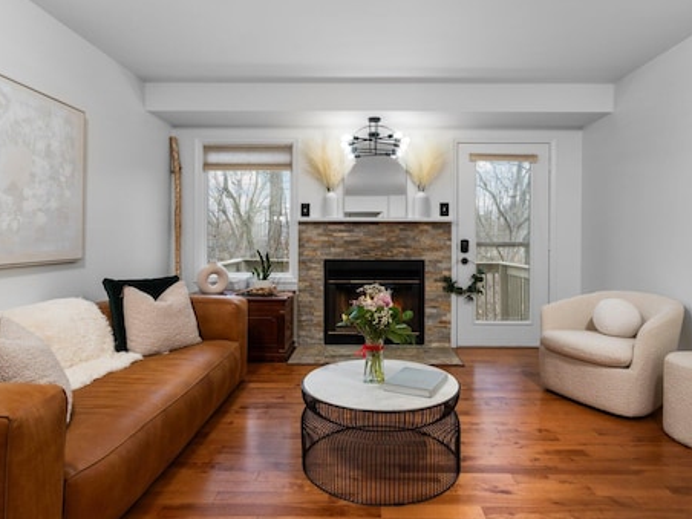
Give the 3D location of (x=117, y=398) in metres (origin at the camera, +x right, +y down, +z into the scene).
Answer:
(-1.02, 0.62, 2.00)

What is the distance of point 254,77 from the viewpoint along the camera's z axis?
11.9ft

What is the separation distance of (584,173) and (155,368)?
4225 millimetres

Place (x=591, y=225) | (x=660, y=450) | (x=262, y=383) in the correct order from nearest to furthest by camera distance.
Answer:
(x=660, y=450), (x=262, y=383), (x=591, y=225)

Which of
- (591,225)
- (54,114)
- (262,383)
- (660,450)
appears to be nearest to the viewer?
(660,450)

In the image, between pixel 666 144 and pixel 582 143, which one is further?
pixel 582 143

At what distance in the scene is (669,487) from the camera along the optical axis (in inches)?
76.1

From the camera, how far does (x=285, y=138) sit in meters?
4.42

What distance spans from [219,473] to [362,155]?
2977mm

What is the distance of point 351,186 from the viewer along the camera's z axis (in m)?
4.41

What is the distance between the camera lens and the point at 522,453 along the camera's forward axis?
2264mm

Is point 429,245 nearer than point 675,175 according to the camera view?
No

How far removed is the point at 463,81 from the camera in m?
3.59

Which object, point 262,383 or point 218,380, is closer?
point 218,380

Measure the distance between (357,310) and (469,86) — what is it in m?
2.50

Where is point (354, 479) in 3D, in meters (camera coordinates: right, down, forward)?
(0.05, 1.06, 2.07)

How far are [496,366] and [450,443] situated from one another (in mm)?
1570

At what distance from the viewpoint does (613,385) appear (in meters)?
2.69

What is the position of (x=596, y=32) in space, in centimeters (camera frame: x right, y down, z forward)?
(168, -152, 266)

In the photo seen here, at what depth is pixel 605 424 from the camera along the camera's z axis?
8.56 feet

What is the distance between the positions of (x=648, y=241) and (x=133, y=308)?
3766mm

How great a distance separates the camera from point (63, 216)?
2845 millimetres

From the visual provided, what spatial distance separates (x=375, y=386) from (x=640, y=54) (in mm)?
3117
